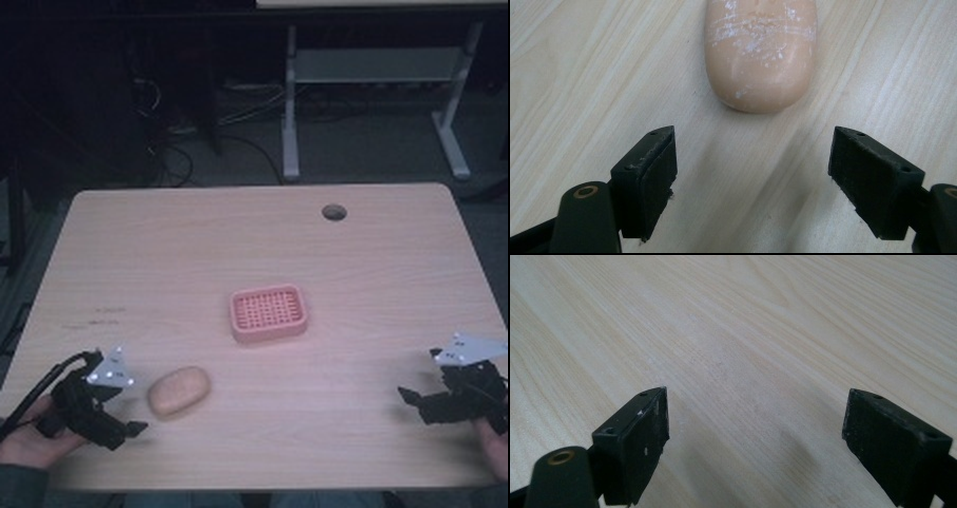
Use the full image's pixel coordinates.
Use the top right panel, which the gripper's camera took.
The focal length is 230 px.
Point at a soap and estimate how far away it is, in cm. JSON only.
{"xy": [760, 56], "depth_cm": 10.6}
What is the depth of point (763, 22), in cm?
10.8
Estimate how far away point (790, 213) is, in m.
0.12
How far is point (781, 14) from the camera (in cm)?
10.9
